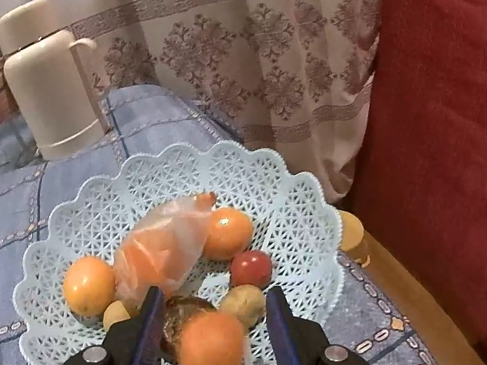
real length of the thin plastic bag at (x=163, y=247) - 8.8 centimetres
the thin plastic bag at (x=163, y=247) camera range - 18.9 centimetres
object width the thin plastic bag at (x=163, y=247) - 4.5 centimetres
